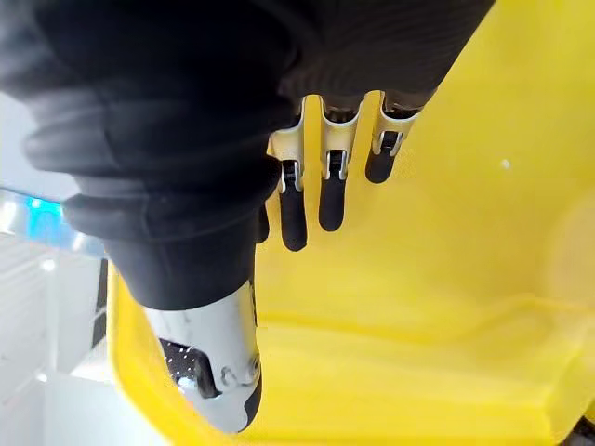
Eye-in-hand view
- Which of the point at 75,60 and the point at 373,188 is at the greater distance from the camera?
= point at 373,188
- Which of the point at 294,78 and the point at 524,338 is at the greater distance from the camera?
= point at 524,338
- Which of the point at 252,209 and the point at 117,61 is at the greater distance from the camera?
= point at 252,209
